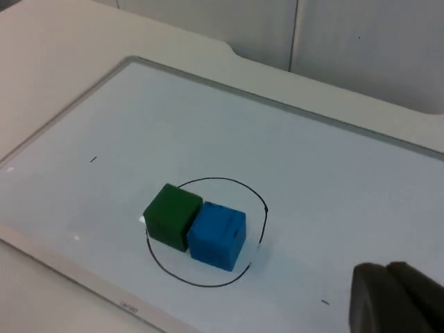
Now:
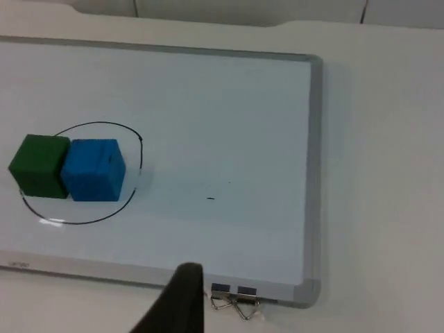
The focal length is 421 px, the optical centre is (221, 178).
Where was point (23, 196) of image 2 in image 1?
[147, 237]
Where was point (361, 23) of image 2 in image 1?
out of view
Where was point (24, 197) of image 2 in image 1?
[148, 238]
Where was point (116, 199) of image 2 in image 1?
[230, 269]
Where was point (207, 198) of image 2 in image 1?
[321, 301]
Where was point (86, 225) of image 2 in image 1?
[196, 287]
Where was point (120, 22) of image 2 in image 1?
[273, 76]
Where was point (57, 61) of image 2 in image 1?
[207, 105]
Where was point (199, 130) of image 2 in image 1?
[327, 216]
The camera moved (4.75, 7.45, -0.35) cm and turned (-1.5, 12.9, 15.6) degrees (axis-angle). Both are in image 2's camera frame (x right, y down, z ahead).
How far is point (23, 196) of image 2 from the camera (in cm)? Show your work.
Same point in image 1: (147, 237)
Lens distortion: small
Corrected for the turn = (147, 237) rotated by (1.5, -12.9, -15.6) degrees = (64, 261)
Disparity in y = 261 - 196 = 65 px
Pixels from centre = 261 - 178 = 83 px
Depth = (focal length * move down - pixels from centre * move ahead) / disparity = (421 * 7.45 - 83 * (-0.35)) / 65 = (3136.45 - (-29.05)) / 65 = 3165.5 / 65 = 48.7 cm
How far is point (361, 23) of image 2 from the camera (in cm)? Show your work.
Same point in image 1: out of view, so can't triangulate
Estimated depth ≈ 71.5 cm
